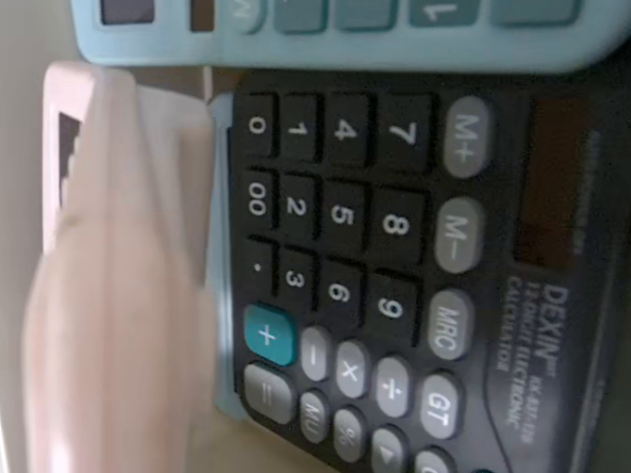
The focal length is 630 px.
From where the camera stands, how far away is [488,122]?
160 mm

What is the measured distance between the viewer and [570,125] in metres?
0.151

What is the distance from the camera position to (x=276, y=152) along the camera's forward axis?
0.674 ft

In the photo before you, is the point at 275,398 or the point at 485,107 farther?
the point at 275,398

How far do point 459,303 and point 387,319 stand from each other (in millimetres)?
22

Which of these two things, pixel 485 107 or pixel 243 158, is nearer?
pixel 485 107

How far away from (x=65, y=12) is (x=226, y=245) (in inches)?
3.61

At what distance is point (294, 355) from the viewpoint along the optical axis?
0.216 metres

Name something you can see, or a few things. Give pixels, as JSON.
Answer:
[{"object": "pink calculator", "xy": [118, 451]}]

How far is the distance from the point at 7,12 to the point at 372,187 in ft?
0.380

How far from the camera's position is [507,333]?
166mm

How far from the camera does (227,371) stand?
244 millimetres

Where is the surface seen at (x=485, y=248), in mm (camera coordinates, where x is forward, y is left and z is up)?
(167, -36, -4)

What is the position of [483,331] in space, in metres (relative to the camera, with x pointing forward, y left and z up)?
(0.170, -0.037, -0.022)

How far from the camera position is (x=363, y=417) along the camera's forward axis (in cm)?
20.1

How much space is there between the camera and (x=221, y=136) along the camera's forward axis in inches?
8.64
